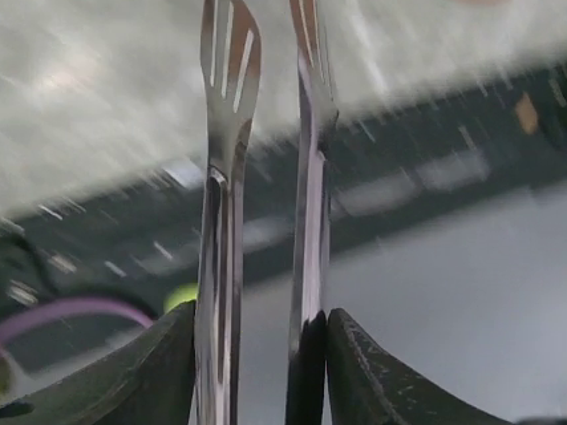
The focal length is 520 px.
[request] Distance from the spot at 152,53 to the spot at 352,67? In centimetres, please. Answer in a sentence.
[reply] In the real scene, the spot at 352,67 and the spot at 152,53 are separated by 12.9 cm, point to point.
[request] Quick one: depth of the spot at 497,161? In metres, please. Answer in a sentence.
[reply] Measured from the camera, the spot at 497,161 is 0.425 m away.
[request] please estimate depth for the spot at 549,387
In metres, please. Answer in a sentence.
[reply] Looking through the camera, the spot at 549,387 is about 0.637 m away.
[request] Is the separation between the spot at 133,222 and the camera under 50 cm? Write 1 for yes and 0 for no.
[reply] 1
